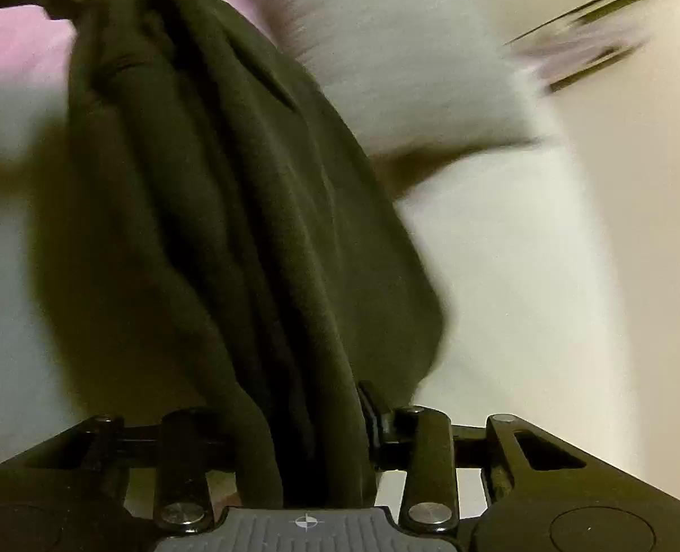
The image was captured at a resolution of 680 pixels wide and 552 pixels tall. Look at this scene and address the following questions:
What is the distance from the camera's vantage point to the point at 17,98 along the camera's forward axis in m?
0.20

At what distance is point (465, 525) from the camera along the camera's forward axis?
0.06 meters

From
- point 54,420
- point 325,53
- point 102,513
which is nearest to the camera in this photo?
point 102,513

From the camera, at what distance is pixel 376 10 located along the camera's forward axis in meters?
0.53

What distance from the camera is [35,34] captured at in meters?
0.22

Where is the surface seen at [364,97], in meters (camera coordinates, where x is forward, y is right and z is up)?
(0.516, 0.036, 0.230)

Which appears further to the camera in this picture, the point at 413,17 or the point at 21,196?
the point at 413,17

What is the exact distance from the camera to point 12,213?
0.585ft

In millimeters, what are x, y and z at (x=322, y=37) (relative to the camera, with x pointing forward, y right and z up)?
(523, -15, 329)

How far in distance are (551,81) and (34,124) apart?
4.624 feet

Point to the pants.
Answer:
[216, 182]

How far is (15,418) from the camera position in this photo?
145 millimetres

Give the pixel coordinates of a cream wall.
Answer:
(672, 239)

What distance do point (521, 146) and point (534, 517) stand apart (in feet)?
2.11

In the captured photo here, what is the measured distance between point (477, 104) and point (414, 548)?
0.61 meters

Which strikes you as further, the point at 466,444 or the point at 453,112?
the point at 453,112

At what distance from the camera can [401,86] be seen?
52.3cm

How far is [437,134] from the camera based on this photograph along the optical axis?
542 millimetres

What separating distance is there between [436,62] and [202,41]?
1.729 feet
